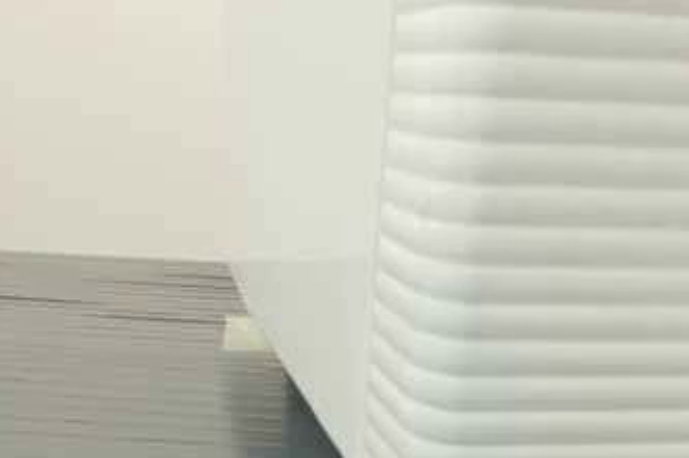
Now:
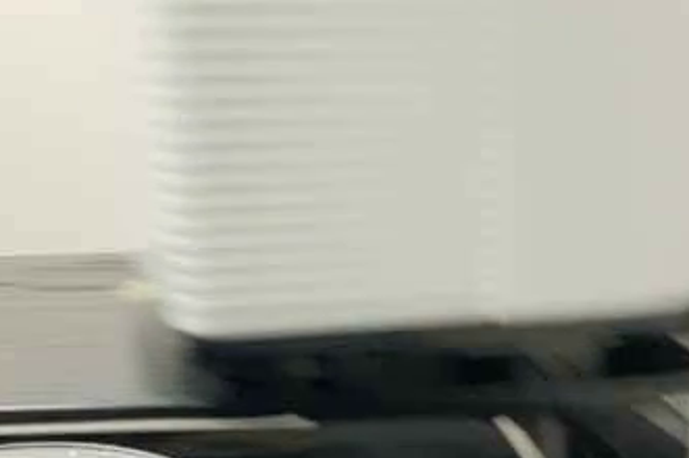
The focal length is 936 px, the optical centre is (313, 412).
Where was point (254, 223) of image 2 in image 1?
[565, 390]
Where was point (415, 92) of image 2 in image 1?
out of view
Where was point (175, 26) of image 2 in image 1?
[487, 28]
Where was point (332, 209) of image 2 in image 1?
out of view
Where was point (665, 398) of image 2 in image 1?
out of view
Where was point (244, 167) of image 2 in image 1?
[565, 293]
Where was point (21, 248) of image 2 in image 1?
[88, 247]
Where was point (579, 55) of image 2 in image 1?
out of view
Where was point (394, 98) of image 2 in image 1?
out of view
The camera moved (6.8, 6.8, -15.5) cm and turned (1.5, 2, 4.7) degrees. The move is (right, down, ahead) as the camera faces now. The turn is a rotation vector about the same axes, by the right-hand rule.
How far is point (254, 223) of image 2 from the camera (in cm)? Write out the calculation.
Match in image 1: (565, 390)
Lens distortion: small
Without the rotation = (565, 390) rotated by (-1.5, -2, -4.7) degrees = (529, 396)
Shift in x = 529 - 254 = 275 px
Pixels from centre = 529 - 313 = 216 px
Depth = (focal length * move right - pixels from centre * move ahead) / shift = (936 * 6.8 - 216 * (-15.5)) / 275 = (6364.8 - (-3348)) / 275 = 9712.8 / 275 = 35.3 cm
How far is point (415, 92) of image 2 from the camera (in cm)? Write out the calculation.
Match in image 1: out of view, so can't triangulate
Depth ~ 34.8 cm
